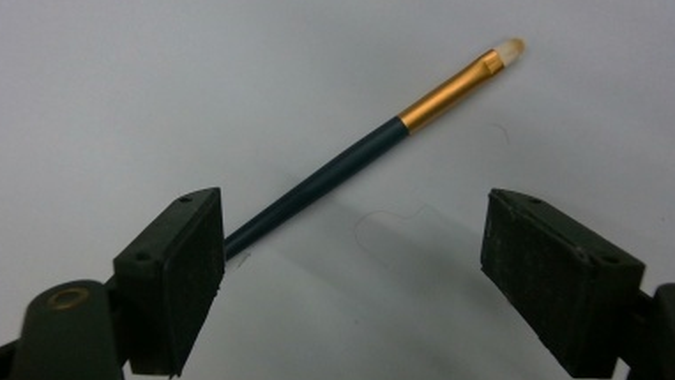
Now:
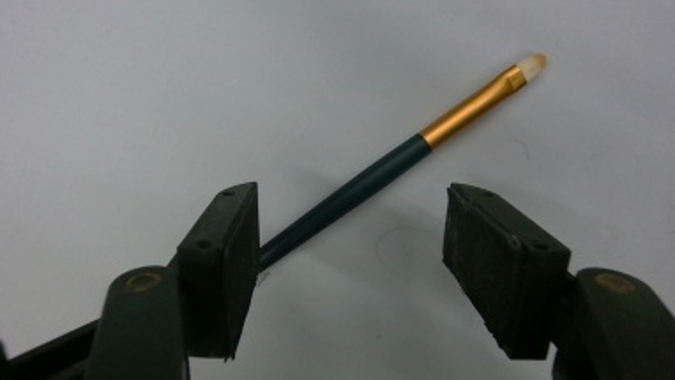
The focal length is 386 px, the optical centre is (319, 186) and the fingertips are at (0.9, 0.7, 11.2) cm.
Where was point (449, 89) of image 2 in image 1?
[428, 75]
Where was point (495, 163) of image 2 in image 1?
[474, 147]
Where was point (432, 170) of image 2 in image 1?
[410, 153]
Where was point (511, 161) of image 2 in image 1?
[491, 145]
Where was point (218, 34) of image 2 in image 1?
[206, 28]
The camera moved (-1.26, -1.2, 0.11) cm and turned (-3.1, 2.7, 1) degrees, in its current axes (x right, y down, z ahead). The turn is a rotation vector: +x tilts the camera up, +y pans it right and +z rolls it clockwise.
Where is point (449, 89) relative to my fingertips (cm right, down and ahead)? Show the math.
In image 1: (428, 75)
Lens distortion: small
Corrected for the turn = (428, 75) rotated by (3.1, -2.7, -1) degrees = (408, 52)
Shift in x = 408 - 449 = -41 px
Pixels from centre = 408 - 319 = 89 px
Depth = (focal length * move right - pixels from centre * move ahead) / shift = (386 * (-1.26) - 89 * 0.11) / (-41) = (-486.36 - 9.79) / (-41) = -496.15 / (-41) = 12.1 cm
Right of the camera = (x - centre x) * depth / focal length = (449 - 319) * 12.1 / 386 = 4.1 cm
Down from the camera = (y - centre y) * depth / focal length = (89 - 186) * 12.1 / 386 = -3.0 cm
Offset = (right, down, depth) - fingertips = (4.1, -3.0, 12.1) - (0.9, 0.7, 11.2) = (3.2, -3.7, 0.9) cm
If I closed now, would that point be between the fingertips? no
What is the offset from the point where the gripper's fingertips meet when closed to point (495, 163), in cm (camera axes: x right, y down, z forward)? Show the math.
In image 1: (474, 147)
Lens distortion: small
Corrected for the turn = (474, 147) rotated by (3.1, -2.7, -1) degrees = (453, 124)
Shift in x = 453 - 495 = -42 px
Pixels from centre = 453 - 319 = 134 px
Depth = (focal length * move right - pixels from centre * move ahead) / shift = (386 * (-1.26) - 134 * 0.11) / (-42) = (-486.36 - 14.74) / (-42) = -501.1 / (-42) = 11.9 cm
Right of the camera = (x - centre x) * depth / focal length = (495 - 319) * 11.9 / 386 = 5.4 cm
Down from the camera = (y - centre y) * depth / focal length = (163 - 186) * 11.9 / 386 = -0.7 cm
Offset = (right, down, depth) - fingertips = (5.4, -0.7, 11.9) - (0.9, 0.7, 11.2) = (4.5, -1.4, 0.7) cm
If I closed now, would that point be between the fingertips? maybe
